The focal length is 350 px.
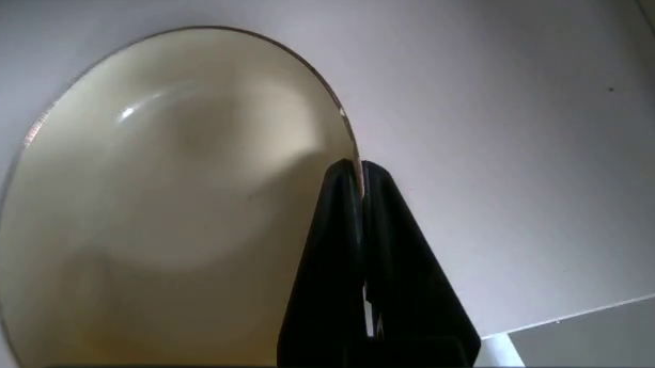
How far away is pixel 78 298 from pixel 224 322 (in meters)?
0.060

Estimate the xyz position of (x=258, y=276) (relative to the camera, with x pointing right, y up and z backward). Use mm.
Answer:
(-29, -39, -149)

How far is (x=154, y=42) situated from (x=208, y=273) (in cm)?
10.0

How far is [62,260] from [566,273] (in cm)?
20.8

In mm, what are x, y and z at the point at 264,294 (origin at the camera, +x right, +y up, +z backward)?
(-26, -46, -147)

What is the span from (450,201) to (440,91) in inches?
2.07

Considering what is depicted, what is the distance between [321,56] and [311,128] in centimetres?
5.1

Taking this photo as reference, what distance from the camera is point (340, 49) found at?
0.175m

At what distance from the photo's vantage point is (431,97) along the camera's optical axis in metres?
0.164

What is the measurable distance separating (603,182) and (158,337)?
198 millimetres

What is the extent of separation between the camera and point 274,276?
0.148 metres

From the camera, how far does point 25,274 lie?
13.8 centimetres

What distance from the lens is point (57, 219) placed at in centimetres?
14.8

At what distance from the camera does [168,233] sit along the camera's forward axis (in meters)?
0.155

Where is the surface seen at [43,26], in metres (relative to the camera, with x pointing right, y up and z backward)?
(-0.156, 0.087, -0.192)

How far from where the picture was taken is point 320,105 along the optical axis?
14.1cm

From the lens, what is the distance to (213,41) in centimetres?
14.3

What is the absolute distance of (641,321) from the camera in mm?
177
